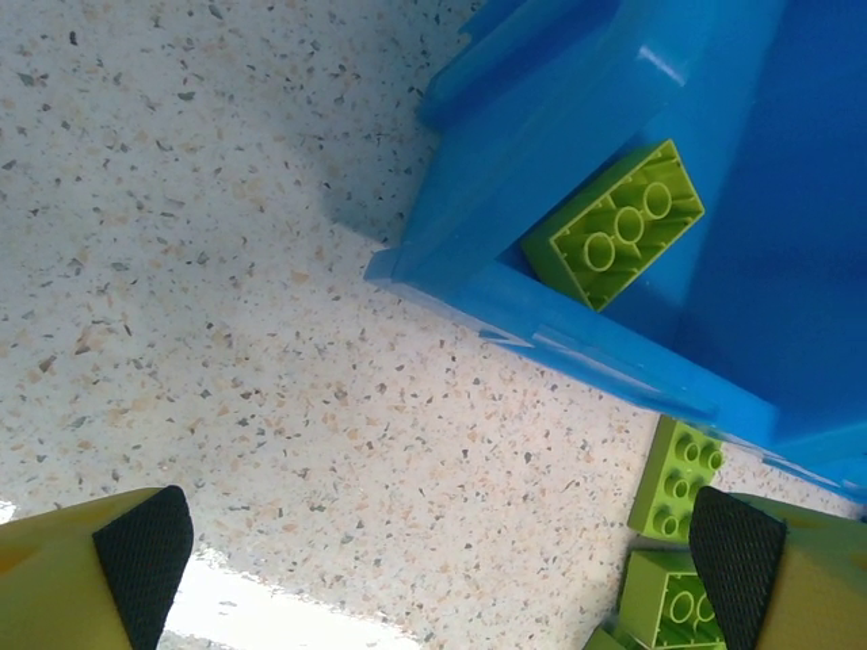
> Please find the distance between the green lego located at column 598, row 243 and the gripper's fingertips. Report lengths in meters. No need to be exact.
0.12m
> can u tell if the lime-green brick located at column 667, row 610 is left or right of gripper
right
> How much distance separates the camera from the lime-green brick located at column 667, row 610 (meters)? No need to be exact.
0.21m
